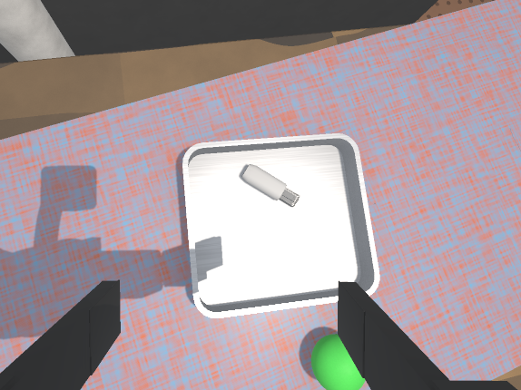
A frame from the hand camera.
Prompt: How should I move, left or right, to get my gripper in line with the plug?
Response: right

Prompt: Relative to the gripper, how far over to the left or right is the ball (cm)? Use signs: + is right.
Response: +7.6

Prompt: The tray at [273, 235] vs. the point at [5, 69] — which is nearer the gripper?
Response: tray

